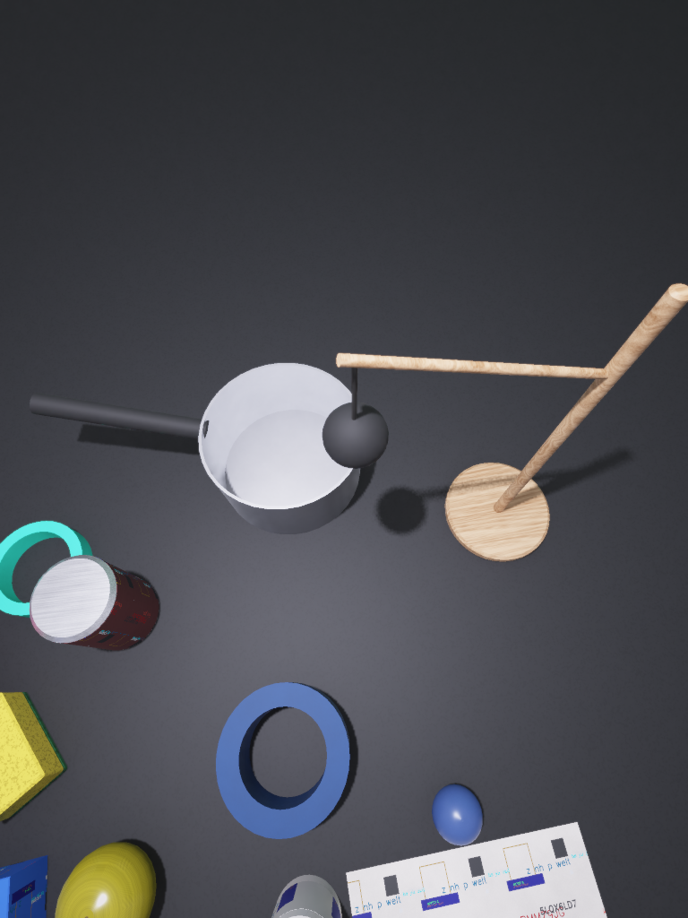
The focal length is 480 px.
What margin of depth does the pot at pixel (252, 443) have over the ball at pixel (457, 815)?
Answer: ~19.2 cm
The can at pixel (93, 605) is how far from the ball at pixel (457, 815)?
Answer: ~35.1 cm
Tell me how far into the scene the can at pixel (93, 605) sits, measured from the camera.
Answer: ~40.8 cm
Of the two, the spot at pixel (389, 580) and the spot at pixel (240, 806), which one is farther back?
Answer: the spot at pixel (389, 580)
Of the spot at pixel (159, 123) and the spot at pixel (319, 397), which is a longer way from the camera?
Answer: the spot at pixel (159, 123)
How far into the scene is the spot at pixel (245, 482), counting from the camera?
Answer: ~56.8 cm
